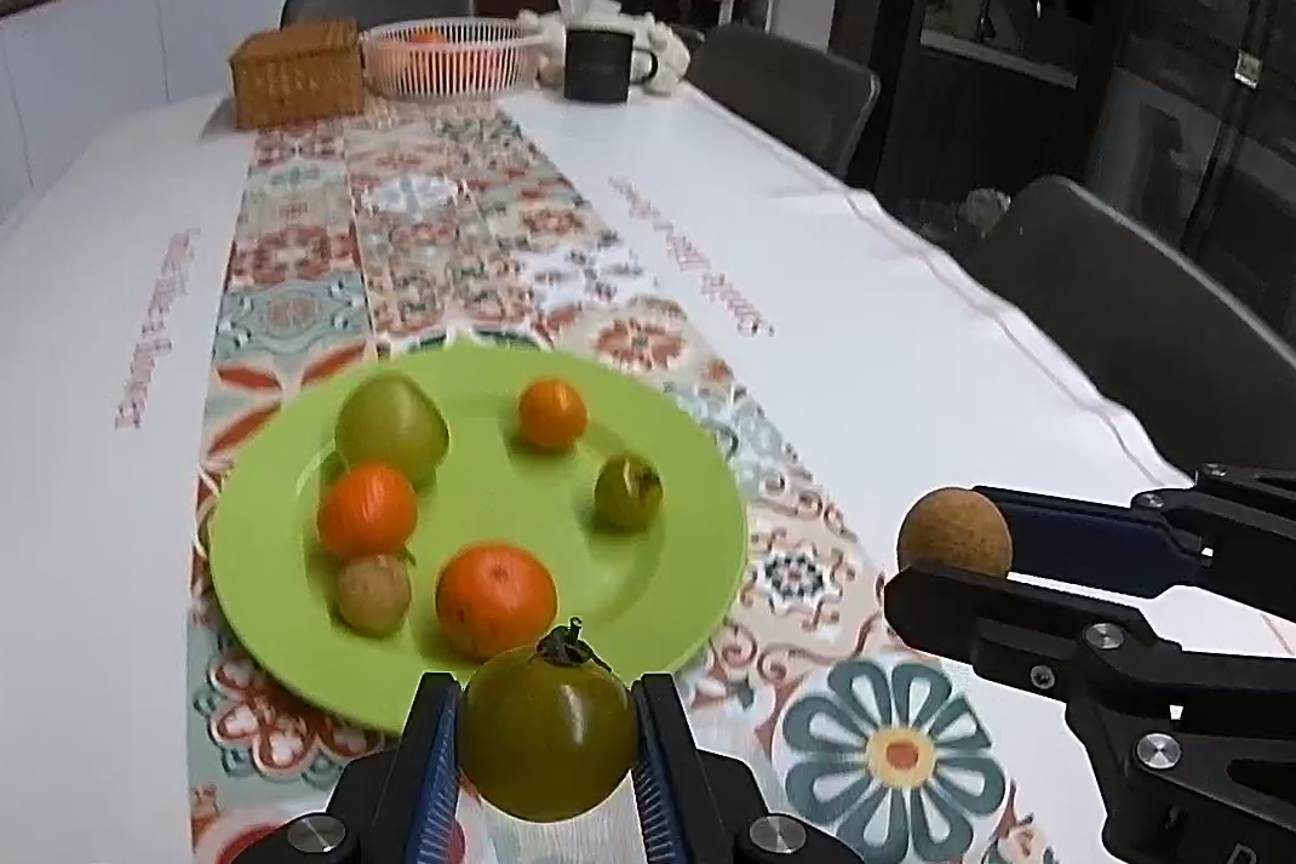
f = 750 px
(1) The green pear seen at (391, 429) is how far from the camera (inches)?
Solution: I'd estimate 11.6in.
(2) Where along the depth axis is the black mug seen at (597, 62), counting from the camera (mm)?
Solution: About 796mm from the camera.
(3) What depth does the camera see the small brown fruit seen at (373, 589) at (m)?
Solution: Around 0.255m.
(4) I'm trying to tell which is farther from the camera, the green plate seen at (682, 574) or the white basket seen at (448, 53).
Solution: The white basket is farther.
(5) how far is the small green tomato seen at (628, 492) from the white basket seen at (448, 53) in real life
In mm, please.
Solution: Close to 750mm.
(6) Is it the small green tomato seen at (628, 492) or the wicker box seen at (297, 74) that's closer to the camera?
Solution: The small green tomato, I think.
